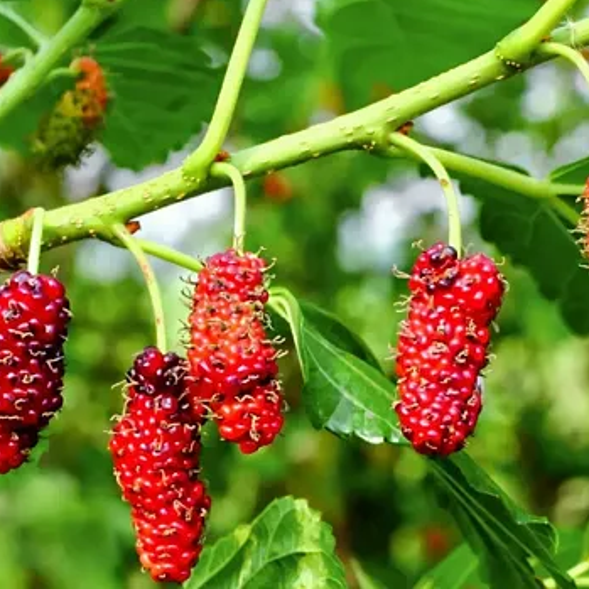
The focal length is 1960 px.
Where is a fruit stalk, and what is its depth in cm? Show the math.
Position in the image: (149, 282)
Endpoints: (120, 223), (166, 350)
Apparent size = sqrt((166 - 120)^2 + (350 - 223)^2) = 135 px
Real size: about 1.7 cm
Distance = focal length * real size / apparent size = 1960 * 1.7 / 135 = 24.7 cm
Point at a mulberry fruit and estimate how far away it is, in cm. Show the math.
Position in the image: (161, 466)
Endpoints: (151, 348), (172, 581)
Apparent size = sqrt((172 - 151)^2 + (581 - 348)^2) = 234 px
Real size: about 2.9 cm
Distance = focal length * real size / apparent size = 1960 * 2.9 / 234 = 24.3 cm
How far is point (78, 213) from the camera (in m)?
0.251
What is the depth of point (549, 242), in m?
0.325
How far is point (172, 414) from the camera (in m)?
0.240
